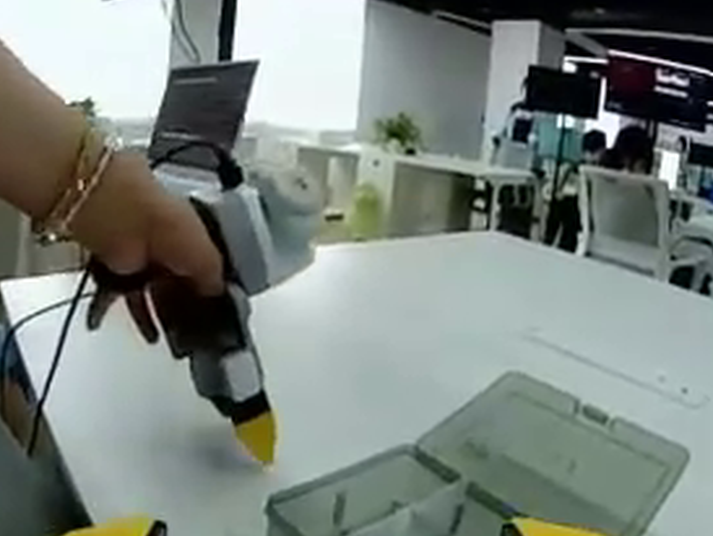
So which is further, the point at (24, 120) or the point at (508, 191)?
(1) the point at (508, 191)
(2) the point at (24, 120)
1

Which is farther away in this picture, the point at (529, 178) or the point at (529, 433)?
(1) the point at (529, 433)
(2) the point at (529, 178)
2

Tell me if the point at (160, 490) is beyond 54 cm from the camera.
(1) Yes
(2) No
2

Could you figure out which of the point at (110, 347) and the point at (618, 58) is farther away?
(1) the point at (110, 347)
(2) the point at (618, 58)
2

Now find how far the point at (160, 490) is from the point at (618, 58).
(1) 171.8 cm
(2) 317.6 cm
2

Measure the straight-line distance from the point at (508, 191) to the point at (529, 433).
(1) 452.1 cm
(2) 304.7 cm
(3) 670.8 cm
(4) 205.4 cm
1

